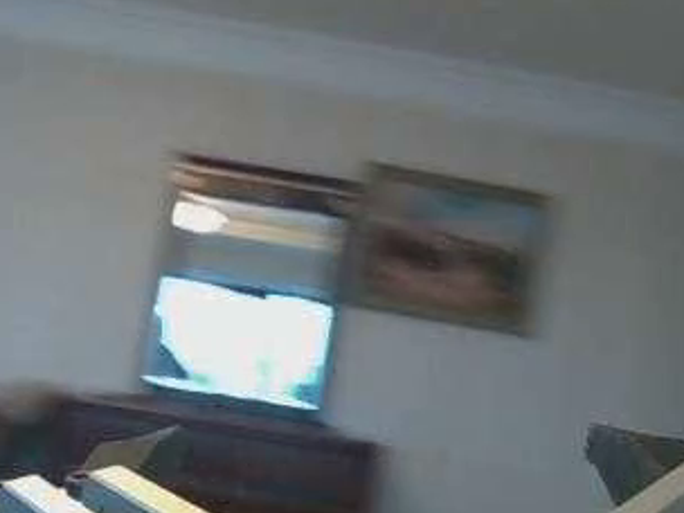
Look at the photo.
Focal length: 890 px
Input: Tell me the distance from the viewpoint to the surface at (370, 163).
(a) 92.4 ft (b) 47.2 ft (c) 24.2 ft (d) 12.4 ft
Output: d
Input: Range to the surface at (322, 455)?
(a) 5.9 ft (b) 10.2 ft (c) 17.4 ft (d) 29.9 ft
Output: b
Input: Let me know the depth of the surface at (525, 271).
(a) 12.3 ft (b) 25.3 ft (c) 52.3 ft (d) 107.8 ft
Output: a
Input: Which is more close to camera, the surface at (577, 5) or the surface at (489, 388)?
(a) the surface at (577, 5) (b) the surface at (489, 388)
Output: a
